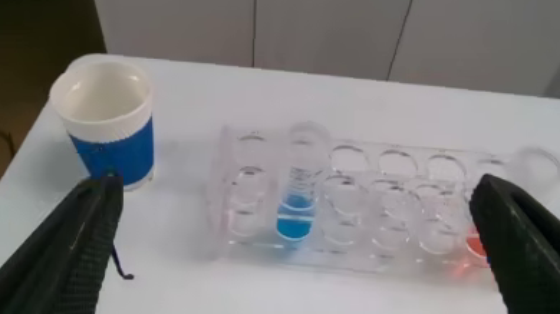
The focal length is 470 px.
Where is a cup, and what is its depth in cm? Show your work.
Pixel: (104, 89)
Edges: (64, 126), (150, 124)
Apparent size = sqrt((150 - 64)^2 + (126 - 124)^2) = 86 px
True size ≈ 6.3 cm
Depth = focal length * true size / apparent size = 470 * 6.3 / 86 = 34.4 cm
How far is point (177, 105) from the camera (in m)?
0.482
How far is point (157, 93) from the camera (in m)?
0.493
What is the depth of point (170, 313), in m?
0.344
